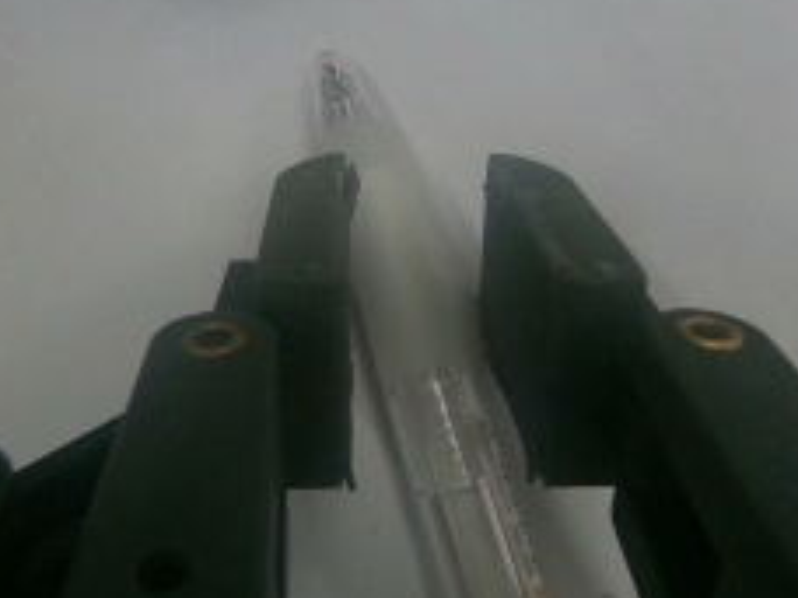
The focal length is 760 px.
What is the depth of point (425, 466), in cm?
8.5
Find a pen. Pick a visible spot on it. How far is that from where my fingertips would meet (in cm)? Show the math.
Where the fingertips would meet: at (423, 271), depth ≈ 11.2 cm
Pen: at (418, 323), depth ≈ 9.3 cm
Forward = object depth - fingertip depth = 9.3 - 11.2 = -1.9 cm
Right of the fingertips ≈ -0.2 cm
Down from the fingertips ≈ 0.5 cm
Distance = √(forward² + right² + down²) = √((-1.9)² + (-0.2)² + 0.5²) = 2.0 cm
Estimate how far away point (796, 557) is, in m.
0.048
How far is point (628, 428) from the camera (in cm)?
7.1
